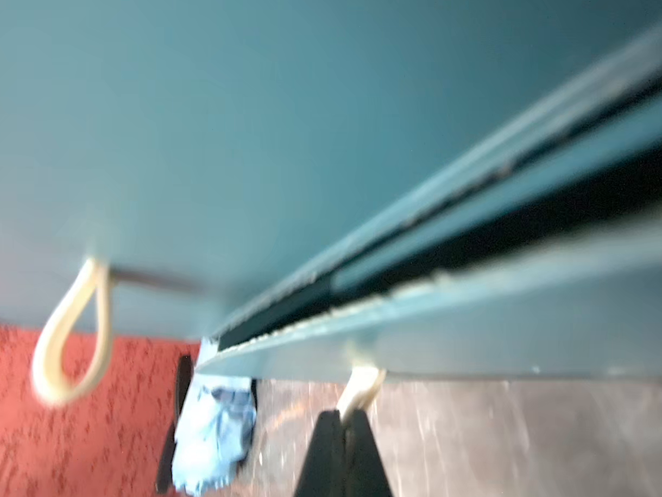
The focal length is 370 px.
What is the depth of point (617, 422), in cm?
8.6
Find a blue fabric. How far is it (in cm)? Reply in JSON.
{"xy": [218, 416], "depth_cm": 29.3}
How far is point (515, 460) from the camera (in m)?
0.11
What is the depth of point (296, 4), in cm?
3.1
